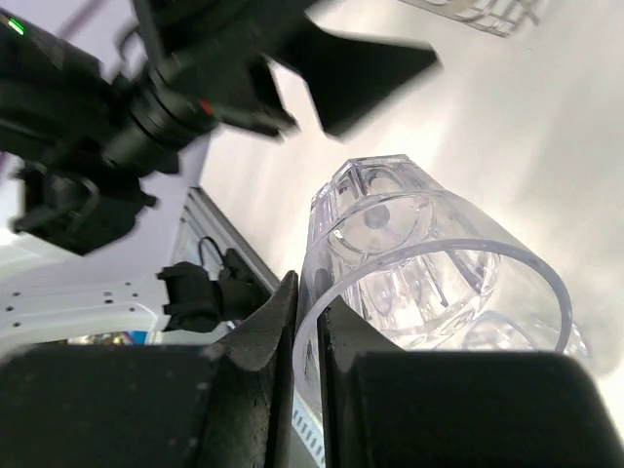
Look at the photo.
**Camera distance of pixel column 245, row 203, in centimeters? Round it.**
Its depth is about 63 cm.

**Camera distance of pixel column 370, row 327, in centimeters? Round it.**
Its depth is about 9 cm.

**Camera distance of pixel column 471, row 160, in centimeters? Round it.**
Its depth is about 34 cm.

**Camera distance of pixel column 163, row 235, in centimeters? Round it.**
Its depth is about 82 cm.

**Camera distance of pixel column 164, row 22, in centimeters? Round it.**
Its depth is about 15 cm.

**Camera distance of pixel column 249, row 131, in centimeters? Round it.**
Its depth is about 21 cm.

